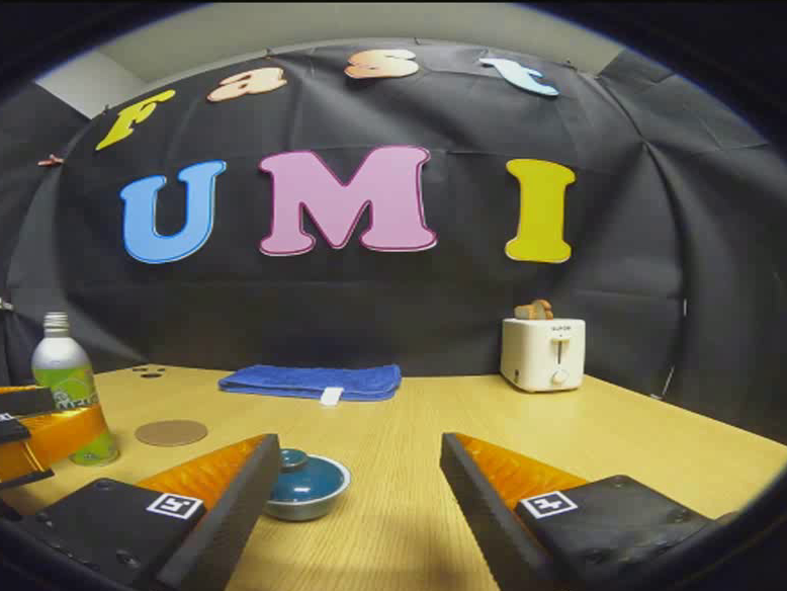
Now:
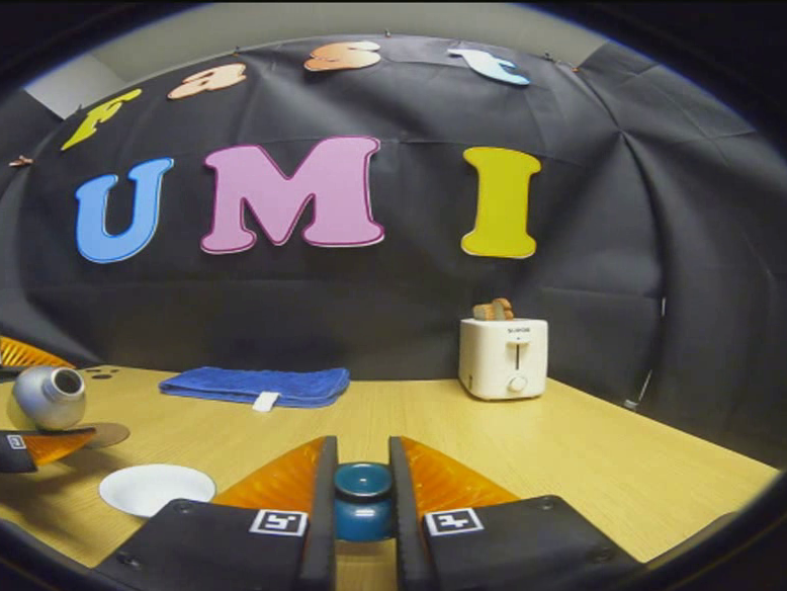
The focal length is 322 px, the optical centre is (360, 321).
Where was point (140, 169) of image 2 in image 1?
[190, 171]
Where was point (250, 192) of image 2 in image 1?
[308, 197]
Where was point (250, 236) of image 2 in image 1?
[309, 239]
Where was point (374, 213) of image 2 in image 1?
[427, 219]
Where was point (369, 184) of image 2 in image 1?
[421, 192]
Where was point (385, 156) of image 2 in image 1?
[435, 165]
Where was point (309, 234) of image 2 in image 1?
[366, 239]
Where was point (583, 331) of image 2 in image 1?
[613, 330]
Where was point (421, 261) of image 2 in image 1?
[468, 265]
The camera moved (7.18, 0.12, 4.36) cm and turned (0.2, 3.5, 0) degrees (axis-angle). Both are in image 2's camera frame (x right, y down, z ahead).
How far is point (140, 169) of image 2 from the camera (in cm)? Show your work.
Same point in image 1: (190, 171)
Lens distortion: too large to triangulate
Depth by eye ≈ 54.8 cm
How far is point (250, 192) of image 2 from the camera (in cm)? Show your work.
Same point in image 1: (308, 197)
Lens distortion: too large to triangulate
Depth by eye ≈ 58.5 cm
